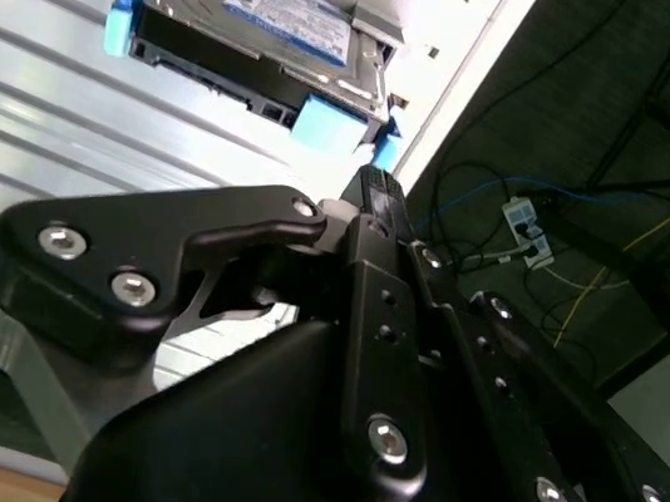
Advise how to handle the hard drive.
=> Gently, by its edges, without dropping it.
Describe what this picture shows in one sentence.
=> A black robotic gripper reaches over a ribbed metal work surface towards a hard drive in a black holder with light blue parts, with a power strip and cables on the dark floor to the side.
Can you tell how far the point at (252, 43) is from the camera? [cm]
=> Close to 18.8 cm.
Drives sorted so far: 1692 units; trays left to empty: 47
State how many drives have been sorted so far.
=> So far, 1692 units have been sorted.
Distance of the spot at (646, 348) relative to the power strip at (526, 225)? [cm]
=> Somewhere around 66.8 cm.
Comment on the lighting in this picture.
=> Bright, overexposed work surface; dark floor.
